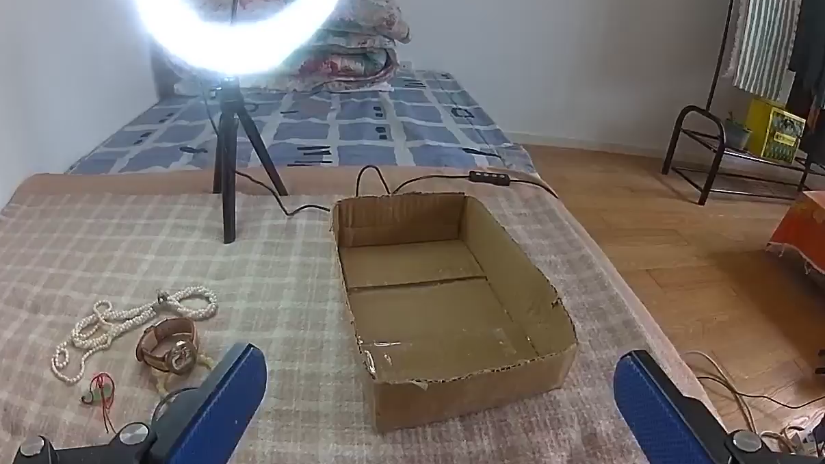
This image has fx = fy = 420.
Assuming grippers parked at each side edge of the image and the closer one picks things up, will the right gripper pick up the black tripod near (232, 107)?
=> No
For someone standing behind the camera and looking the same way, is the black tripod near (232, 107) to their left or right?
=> Left
